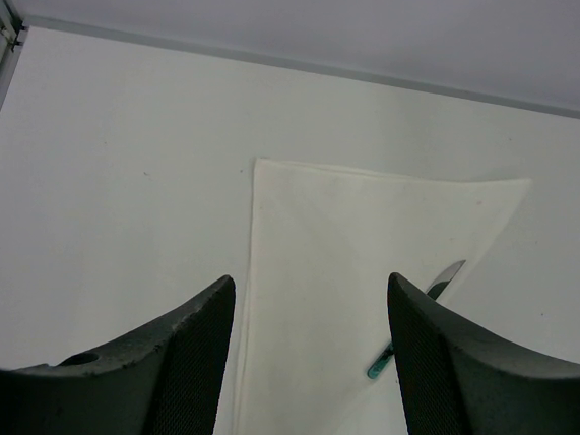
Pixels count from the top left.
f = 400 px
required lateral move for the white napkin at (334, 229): Right
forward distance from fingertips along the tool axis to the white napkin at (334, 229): 29 centimetres
